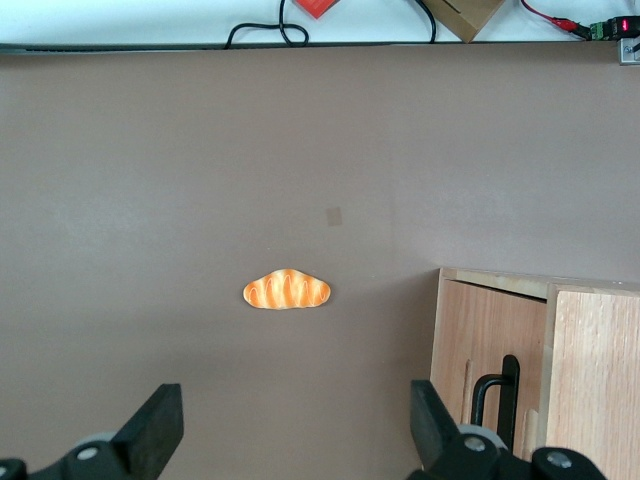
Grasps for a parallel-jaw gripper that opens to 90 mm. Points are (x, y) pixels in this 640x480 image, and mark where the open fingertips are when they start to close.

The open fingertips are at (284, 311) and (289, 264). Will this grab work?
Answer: Yes

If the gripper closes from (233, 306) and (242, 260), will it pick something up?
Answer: No

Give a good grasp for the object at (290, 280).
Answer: [[287, 263], [287, 312]]

